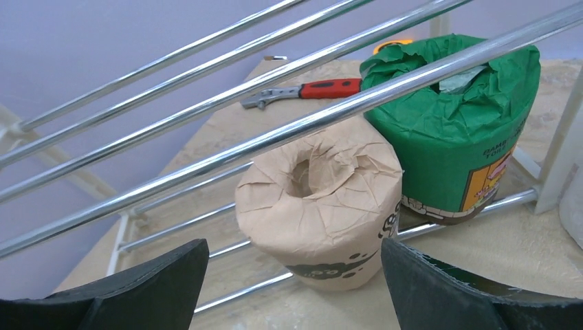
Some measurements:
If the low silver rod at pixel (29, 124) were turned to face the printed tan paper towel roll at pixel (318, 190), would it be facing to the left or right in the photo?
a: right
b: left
a
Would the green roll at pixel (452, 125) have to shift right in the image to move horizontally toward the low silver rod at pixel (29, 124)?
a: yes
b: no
b
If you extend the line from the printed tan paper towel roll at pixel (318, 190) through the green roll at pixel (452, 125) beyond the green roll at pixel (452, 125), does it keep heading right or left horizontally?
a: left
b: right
b
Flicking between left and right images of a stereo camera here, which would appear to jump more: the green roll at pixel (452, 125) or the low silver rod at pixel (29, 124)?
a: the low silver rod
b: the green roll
b
